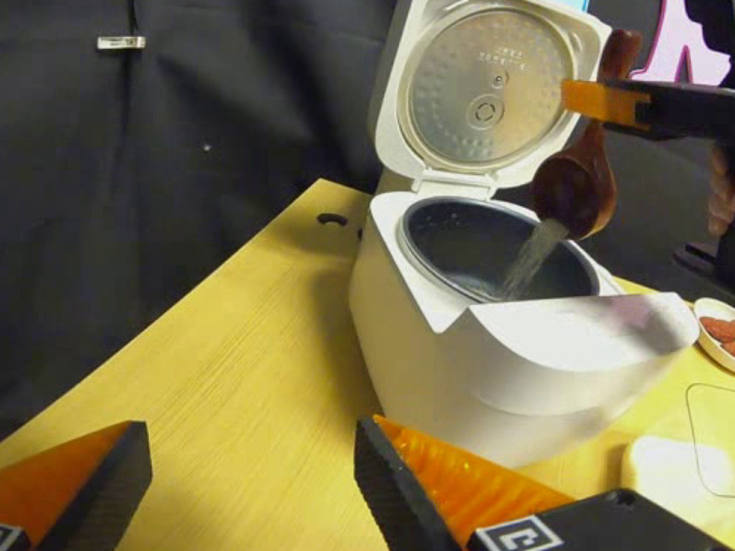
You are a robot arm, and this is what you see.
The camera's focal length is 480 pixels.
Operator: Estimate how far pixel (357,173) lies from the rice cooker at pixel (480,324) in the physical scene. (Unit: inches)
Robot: Roughly 24.5 inches
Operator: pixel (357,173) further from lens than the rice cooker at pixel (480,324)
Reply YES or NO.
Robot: YES
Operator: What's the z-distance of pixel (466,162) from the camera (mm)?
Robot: Roughly 497 millimeters
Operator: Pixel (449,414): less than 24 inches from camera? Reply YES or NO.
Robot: YES
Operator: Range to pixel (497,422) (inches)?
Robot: Roughly 11.4 inches
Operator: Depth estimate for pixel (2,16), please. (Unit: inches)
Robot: Roughly 15.7 inches
